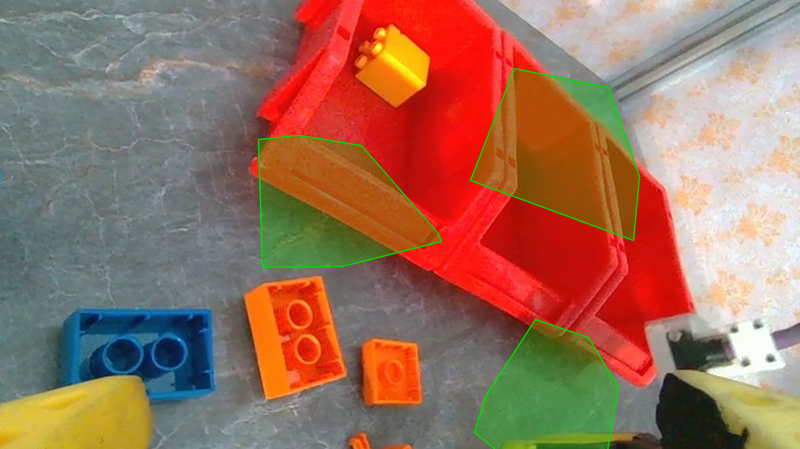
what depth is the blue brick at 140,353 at ~18.3 cm
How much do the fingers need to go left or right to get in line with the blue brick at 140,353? Left 9.2 cm
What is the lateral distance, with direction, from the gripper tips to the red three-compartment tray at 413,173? Right 0.8 cm
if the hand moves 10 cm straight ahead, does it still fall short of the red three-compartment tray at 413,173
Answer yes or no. Yes
